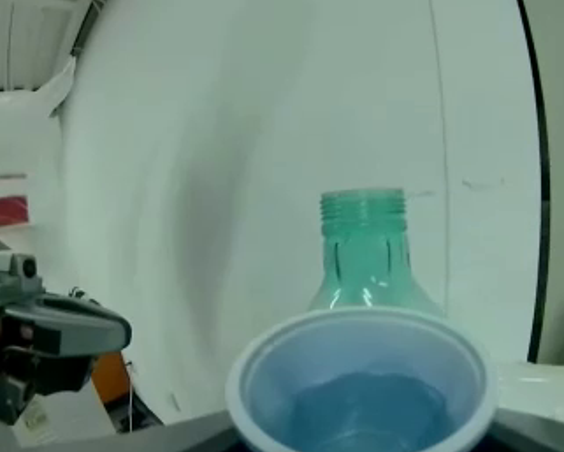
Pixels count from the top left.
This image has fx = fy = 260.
<question>What's the distance to the point at x=412, y=148 from the camera position? Answer in mm. Roughly is fine. Just the number.</question>
<answer>264</answer>
<question>ok so the point at x=542, y=197 and the point at x=292, y=159, which one is further away from the camera in this shot</question>
<answer>point at x=292, y=159</answer>
<question>Depth to the point at x=169, y=317, please. Answer in mm. Roughly is fine. Just the number.</question>
<answer>758</answer>
<question>Check the photo: how much farther is the point at x=224, y=357 than the point at x=468, y=164? Answer in mm. Roughly is fine. Just the number.</question>
<answer>354</answer>
<question>Give me the depth of the point at x=130, y=289. Answer in mm. Roughly is fine. Just the number.</question>
<answer>1005</answer>
<question>Distance from the point at x=412, y=148 to the point at x=292, y=159? Answer in mm. Roughly is fine. Just the number.</question>
<answer>172</answer>
